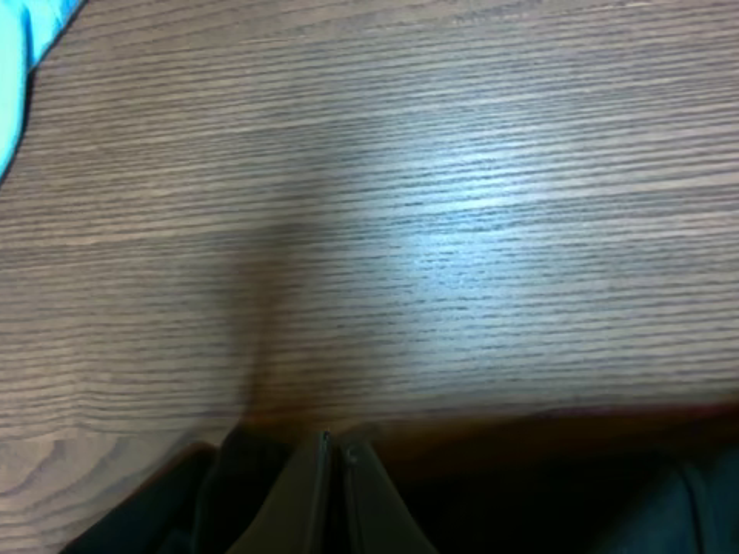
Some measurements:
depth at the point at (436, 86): 217 millimetres
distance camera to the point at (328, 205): 220 millimetres
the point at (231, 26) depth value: 213 millimetres
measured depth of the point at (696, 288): 226 millimetres
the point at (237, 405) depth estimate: 225 millimetres
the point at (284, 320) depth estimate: 223 millimetres
